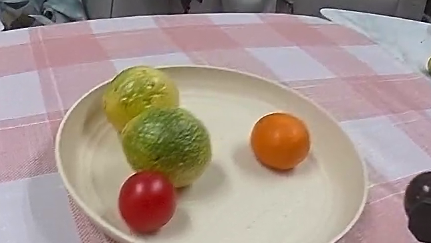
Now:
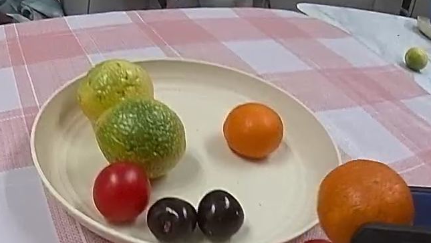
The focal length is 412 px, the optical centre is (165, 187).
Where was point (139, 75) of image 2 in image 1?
[165, 83]
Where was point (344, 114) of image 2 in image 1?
[369, 123]
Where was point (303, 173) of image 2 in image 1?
[329, 185]
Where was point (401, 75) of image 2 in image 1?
[425, 84]
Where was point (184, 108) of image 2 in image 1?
[210, 116]
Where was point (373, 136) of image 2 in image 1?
[398, 147]
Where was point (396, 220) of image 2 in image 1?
moved
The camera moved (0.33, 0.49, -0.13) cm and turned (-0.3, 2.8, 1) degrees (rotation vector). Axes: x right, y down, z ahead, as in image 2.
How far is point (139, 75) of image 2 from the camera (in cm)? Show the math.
Match in image 1: (165, 83)
Lens distortion: small
Corrected for the turn = (165, 83) rotated by (0.3, -2.8, -1) degrees = (143, 81)
Shift in y = 81 - 75 = 6 px, too small to triangulate
Estimated depth ≈ 30.3 cm
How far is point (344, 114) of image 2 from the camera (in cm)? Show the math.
Match in image 1: (369, 123)
Lens distortion: too large to triangulate
Estimated depth ≈ 39.9 cm
